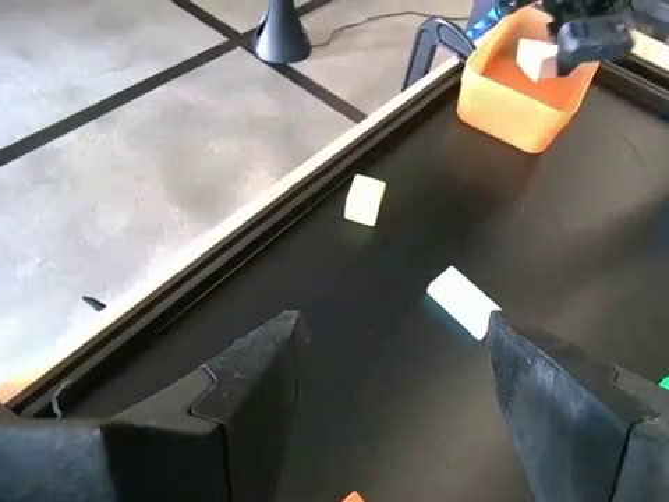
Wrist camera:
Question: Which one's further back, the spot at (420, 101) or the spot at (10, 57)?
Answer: the spot at (10, 57)

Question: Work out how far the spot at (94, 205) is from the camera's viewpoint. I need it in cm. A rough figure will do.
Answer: around 145 cm

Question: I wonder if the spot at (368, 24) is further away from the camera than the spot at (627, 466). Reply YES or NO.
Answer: YES

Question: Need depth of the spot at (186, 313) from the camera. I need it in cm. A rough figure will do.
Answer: around 37 cm

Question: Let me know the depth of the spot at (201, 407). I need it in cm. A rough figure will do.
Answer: around 6 cm

